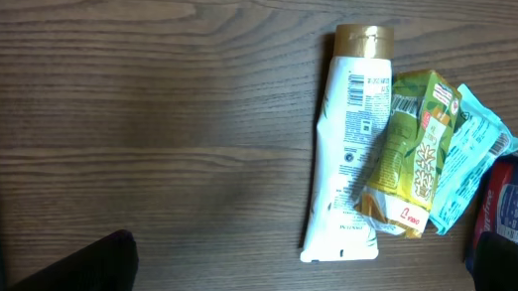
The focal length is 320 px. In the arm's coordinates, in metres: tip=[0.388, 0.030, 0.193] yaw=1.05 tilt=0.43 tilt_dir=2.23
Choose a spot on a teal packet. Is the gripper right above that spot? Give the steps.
Teal packet: at (482, 142)
Going straight down, the gripper lands at: (260, 159)
Gap right in the image: about 0.200 m
Gap up in the image: about 0.017 m
Image right, in the arm's axes = (cos(yaw), sin(yaw)) = (cos(1.05), sin(1.05)) = (0.498, 0.867)
Image up, in the arm's axes = (-sin(yaw), cos(yaw)) = (-0.867, 0.498)
Move = gap right * image right + gap up * image up = 0.200 * (0.498, 0.867) + 0.017 * (-0.867, 0.498) = (0.085, 0.182) m
New position = tip + move = (0.388, 0.030) + (0.085, 0.182) = (0.473, 0.212) m
Length of the move = sqrt(0.085^2 + 0.182^2) = 0.201 m
Lined up (within 0.02 m)? 0.201 >= 0.02, so no
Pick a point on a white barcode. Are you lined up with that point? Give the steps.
White barcode: at (356, 79)
Going straight down, the gripper lands at: (260, 159)
Gap right in the image: about 0.075 m
Gap up in the image: about 0.068 m
Image right, in the arm's axes = (cos(yaw), sin(yaw)) = (cos(1.05), sin(1.05)) = (0.498, 0.867)
Image up, in the arm's axes = (-sin(yaw), cos(yaw)) = (-0.867, 0.498)
Move = gap right * image right + gap up * image up = 0.075 * (0.498, 0.867) + 0.068 * (-0.867, 0.498) = (-0.022, 0.099) m
New position = tip + move = (0.388, 0.030) + (-0.022, 0.099) = (0.366, 0.129) m
Length of the move = sqrt((-0.022)^2 + 0.099^2) = 0.101 m
Lined up (within 0.02 m)? 0.101 >= 0.02, so no
